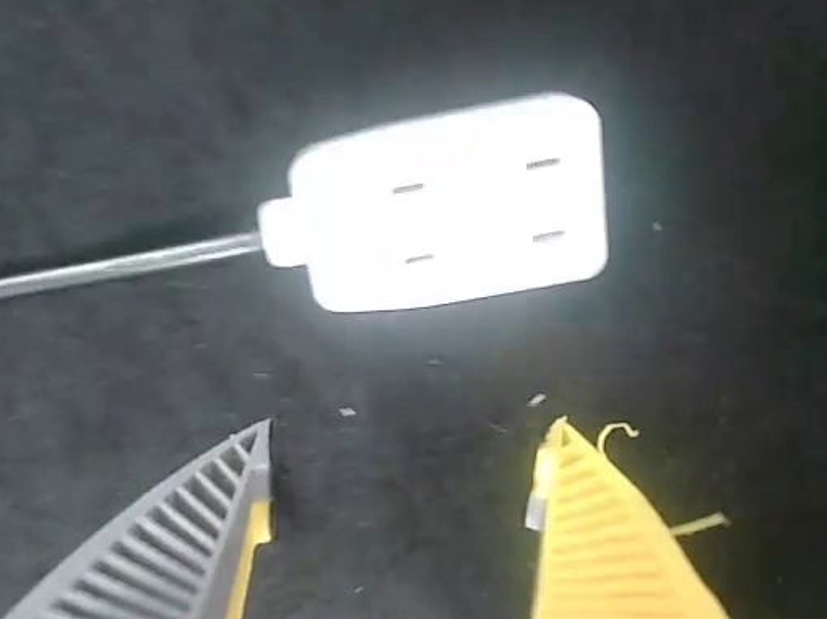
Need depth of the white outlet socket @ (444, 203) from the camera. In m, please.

0.121 m

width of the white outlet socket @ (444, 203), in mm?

31 mm

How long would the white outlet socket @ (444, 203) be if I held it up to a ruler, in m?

0.060 m

